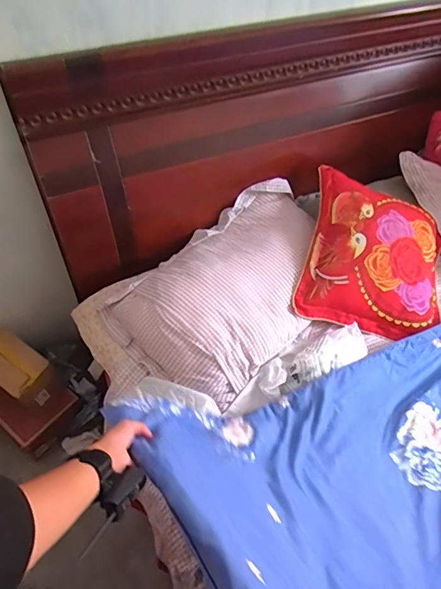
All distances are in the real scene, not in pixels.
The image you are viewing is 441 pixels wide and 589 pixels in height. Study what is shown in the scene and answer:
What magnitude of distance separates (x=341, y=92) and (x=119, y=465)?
3.750 ft

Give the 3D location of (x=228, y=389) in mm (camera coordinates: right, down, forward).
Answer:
(19, 227, 1030)

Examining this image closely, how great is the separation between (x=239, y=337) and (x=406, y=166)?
0.786 meters

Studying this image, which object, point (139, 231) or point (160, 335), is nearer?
point (160, 335)

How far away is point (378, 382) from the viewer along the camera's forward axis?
3.466 ft

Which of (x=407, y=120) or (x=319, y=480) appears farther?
(x=407, y=120)

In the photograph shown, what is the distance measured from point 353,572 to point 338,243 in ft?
2.469

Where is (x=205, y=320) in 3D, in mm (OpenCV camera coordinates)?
(-37, 63, 1045)

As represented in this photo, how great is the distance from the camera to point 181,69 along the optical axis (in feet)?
3.215

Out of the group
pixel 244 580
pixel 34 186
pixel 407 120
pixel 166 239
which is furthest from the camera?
pixel 407 120

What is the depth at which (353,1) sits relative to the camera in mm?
1078

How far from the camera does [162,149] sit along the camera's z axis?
109.4 cm

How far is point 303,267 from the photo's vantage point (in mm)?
1151

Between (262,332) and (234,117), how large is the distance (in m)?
0.570

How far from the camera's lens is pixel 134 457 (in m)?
0.640

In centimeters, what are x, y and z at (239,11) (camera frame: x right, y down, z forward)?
(4.4, -64.4, 98.0)

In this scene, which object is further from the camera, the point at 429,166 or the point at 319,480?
the point at 429,166

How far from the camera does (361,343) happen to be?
111.5cm

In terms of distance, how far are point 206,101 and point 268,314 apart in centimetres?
55.3

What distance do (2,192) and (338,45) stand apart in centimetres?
92.0

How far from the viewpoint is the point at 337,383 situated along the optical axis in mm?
1027

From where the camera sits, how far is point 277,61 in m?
1.095

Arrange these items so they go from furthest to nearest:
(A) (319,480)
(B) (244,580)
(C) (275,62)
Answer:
(C) (275,62)
(A) (319,480)
(B) (244,580)
